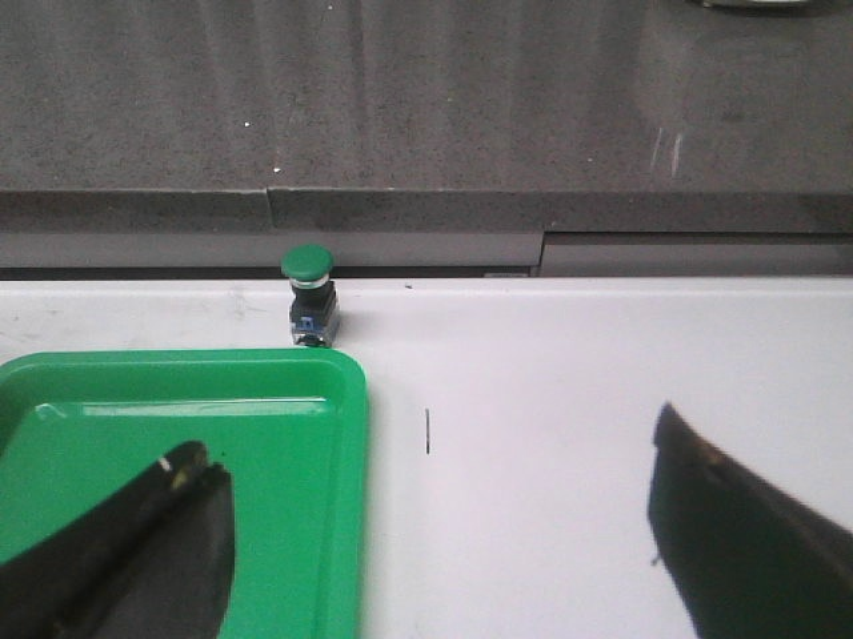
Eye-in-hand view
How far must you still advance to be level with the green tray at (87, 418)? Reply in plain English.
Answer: In the gripper's forward direction, the gap from the tips to the green tray measures 303 millimeters.
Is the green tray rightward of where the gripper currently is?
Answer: no
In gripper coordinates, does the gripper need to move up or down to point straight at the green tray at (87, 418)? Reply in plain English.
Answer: For pointing at the green tray at (87, 418), the required vertical shift in the tool frame is down.
